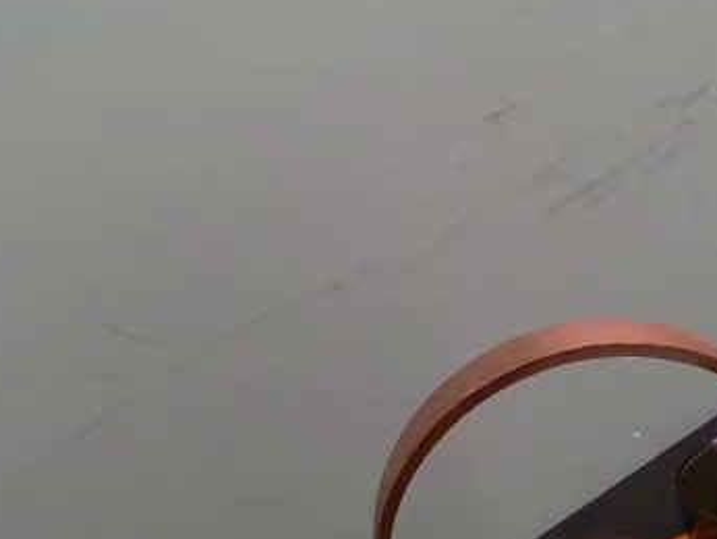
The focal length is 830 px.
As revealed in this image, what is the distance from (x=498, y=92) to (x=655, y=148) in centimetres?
9.9

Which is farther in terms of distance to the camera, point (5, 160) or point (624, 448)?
point (624, 448)

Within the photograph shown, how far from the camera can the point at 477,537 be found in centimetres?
46.4

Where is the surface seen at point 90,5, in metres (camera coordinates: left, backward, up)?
(0.119, -0.368, 0.117)

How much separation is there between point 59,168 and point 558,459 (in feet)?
1.01

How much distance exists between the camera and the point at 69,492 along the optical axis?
16.23 inches

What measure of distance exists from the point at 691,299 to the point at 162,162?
304mm

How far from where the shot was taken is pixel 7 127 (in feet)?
1.22

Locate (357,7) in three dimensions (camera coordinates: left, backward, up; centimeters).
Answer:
(0.0, -39.5, 12.5)

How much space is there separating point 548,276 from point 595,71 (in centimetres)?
11.2

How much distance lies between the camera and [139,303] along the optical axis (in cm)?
40.0

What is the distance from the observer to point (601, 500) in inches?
18.56

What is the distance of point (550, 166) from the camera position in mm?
437

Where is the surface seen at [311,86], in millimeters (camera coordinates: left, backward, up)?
(22, -399, 88)

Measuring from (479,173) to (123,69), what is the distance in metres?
0.18

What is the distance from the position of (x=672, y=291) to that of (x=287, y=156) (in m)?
0.23

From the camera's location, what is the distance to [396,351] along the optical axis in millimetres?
437

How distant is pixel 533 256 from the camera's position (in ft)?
1.46

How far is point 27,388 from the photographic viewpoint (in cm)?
39.7

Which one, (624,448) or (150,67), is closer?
(150,67)
